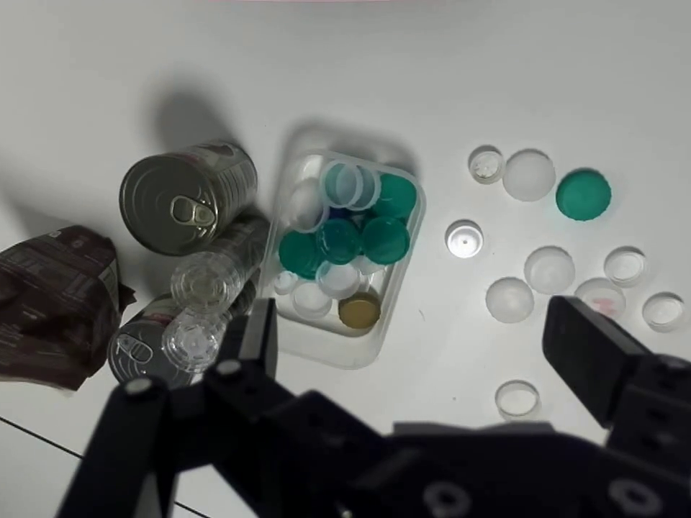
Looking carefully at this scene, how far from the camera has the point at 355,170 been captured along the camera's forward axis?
1.324 feet

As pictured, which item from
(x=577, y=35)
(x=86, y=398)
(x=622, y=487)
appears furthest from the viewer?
(x=86, y=398)

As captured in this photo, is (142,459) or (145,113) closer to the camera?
(142,459)

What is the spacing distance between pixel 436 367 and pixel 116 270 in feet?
1.082

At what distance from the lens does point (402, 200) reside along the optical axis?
41.0 cm

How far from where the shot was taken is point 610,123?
0.400 meters

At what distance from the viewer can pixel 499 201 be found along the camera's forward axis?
1.403 feet

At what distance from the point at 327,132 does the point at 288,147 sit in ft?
0.121

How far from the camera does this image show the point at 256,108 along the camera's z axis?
16.66 inches

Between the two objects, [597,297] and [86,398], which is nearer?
[597,297]

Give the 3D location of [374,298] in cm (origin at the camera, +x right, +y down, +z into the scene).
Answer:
(2.6, 3.7, 45.5)

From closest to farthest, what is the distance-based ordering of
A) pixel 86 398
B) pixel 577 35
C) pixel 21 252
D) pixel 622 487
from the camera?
pixel 622 487 → pixel 577 35 → pixel 21 252 → pixel 86 398

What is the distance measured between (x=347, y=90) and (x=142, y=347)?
0.884 ft

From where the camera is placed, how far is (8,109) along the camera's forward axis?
1.470 ft

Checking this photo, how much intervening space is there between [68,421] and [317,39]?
0.512 m

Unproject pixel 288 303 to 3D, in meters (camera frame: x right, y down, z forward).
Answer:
(-0.056, 0.043, 0.474)

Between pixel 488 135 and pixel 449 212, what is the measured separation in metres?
0.070

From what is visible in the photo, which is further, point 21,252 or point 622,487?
point 21,252

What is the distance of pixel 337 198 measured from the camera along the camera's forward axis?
418 mm

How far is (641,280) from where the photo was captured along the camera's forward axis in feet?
1.433

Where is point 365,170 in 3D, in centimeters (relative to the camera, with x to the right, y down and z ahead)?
(1.6, -7.2, 40.1)

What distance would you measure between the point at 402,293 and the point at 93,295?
0.283m

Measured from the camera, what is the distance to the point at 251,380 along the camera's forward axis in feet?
0.358
